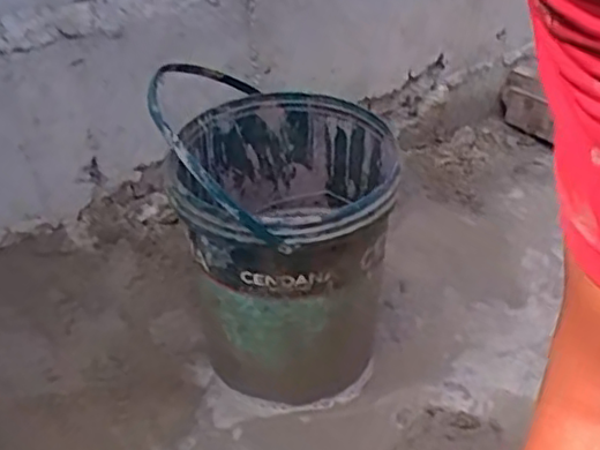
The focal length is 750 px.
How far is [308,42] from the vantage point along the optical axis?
1.432 meters

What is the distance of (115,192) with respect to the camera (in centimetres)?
136.1

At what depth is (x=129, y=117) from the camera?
1.294m

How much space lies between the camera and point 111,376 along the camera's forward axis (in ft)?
3.725

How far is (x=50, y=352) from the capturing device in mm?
1180

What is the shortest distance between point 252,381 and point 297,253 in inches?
12.12

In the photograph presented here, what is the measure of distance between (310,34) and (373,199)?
24.02 inches

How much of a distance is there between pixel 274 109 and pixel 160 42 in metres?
0.282

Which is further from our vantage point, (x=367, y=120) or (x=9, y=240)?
(x=9, y=240)

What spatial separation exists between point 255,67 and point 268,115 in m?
0.273

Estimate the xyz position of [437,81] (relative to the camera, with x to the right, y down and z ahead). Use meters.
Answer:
(0.300, -0.313, 1.652)

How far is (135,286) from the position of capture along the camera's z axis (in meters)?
1.318

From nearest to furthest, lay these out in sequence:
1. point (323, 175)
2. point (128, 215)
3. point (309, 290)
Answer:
point (309, 290), point (323, 175), point (128, 215)

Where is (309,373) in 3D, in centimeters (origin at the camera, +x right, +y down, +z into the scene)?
(1.4, 21.6, 110.0)

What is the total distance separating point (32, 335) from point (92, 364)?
131 millimetres

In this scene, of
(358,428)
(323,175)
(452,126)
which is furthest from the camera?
(452,126)

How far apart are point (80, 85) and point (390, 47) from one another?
652 mm

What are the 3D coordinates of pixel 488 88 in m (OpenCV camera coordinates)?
(0.421, -0.306, 1.700)

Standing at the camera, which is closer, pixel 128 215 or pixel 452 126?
pixel 128 215

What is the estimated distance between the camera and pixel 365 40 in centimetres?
150.8

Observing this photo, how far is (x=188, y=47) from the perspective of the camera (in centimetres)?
131.9

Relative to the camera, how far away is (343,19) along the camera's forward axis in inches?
57.17

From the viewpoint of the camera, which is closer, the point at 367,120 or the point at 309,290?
the point at 309,290
